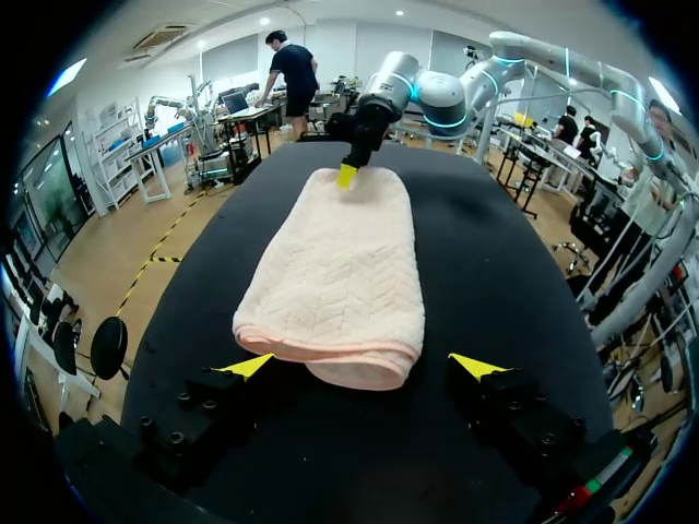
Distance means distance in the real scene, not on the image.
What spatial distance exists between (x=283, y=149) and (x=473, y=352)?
28.55 inches

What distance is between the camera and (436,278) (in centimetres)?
29.6

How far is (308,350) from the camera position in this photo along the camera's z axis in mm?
188

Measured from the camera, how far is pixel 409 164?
565 mm

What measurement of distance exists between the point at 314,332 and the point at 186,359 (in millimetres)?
162

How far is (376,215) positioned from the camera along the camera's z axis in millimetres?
327

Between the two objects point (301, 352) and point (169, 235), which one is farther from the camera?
point (169, 235)

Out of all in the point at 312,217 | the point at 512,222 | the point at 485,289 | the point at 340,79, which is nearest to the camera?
the point at 485,289

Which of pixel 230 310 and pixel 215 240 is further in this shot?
pixel 215 240

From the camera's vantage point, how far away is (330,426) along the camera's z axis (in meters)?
0.172

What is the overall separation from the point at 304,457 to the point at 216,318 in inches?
7.25

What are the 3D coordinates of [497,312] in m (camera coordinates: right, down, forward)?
(0.181, 0.056, 0.260)

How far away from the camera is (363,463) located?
149 mm

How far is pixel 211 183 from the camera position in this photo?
76.40 inches

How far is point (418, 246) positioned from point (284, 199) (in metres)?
0.265

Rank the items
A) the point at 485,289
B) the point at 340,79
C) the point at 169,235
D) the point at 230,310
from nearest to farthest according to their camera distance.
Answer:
1. the point at 230,310
2. the point at 485,289
3. the point at 169,235
4. the point at 340,79

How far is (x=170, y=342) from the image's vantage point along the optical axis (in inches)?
8.03

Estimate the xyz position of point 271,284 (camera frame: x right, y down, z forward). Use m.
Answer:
(-0.093, 0.015, 0.236)

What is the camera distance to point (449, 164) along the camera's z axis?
0.601m

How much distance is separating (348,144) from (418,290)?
1.956 ft

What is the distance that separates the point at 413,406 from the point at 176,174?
3770 millimetres

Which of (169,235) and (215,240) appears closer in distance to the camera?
(215,240)

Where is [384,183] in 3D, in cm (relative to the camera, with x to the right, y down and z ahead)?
(4.4, -14.6, 37.1)
